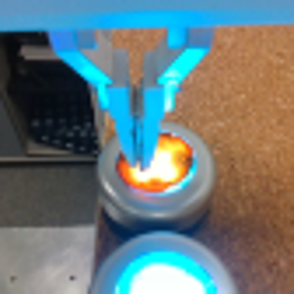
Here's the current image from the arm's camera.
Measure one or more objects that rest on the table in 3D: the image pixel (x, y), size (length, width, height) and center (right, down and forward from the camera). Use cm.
round silver metal container: [180, 208], [6.6, 5.9, 3.7], [0.6, 2.4, 21.4] cm

